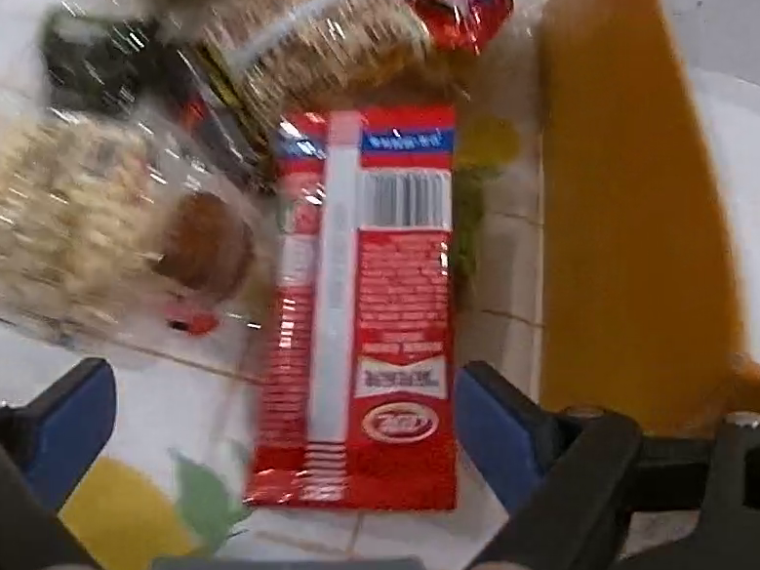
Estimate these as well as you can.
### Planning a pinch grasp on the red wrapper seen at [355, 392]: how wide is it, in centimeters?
It measures about 4.8 cm.

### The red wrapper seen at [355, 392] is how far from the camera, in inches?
The red wrapper seen at [355, 392] sits about 7.5 in away.

